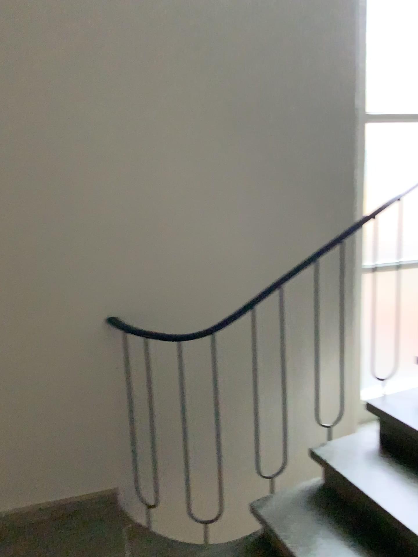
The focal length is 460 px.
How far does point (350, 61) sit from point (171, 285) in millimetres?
1361

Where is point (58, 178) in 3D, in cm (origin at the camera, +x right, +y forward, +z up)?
(-63, 194, 39)

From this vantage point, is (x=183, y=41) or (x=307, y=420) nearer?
(x=183, y=41)

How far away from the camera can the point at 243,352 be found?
2.32 m

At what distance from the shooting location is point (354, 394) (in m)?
2.25

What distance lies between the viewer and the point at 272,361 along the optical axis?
2.37 m

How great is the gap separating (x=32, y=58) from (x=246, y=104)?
91 centimetres

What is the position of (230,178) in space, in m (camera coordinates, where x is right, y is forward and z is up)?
(0.11, 2.15, 0.44)

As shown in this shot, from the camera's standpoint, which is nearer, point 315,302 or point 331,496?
point 331,496

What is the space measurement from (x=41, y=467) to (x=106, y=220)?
1.18 metres

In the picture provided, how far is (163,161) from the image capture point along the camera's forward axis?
2049 millimetres

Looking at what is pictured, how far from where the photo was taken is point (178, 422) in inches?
90.0

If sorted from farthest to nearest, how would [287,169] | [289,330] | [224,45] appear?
[289,330]
[287,169]
[224,45]

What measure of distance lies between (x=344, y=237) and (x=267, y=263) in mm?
423

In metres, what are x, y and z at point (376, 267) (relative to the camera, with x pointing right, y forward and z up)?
(0.76, 2.10, 0.02)

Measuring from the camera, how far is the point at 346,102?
2.24m

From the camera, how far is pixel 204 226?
2154 millimetres

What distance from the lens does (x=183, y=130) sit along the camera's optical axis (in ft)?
6.73

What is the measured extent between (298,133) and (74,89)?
1027mm

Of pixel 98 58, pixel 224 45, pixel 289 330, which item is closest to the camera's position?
pixel 98 58

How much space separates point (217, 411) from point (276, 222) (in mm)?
989

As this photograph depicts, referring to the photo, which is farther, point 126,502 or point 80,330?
point 126,502

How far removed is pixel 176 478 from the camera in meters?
2.34
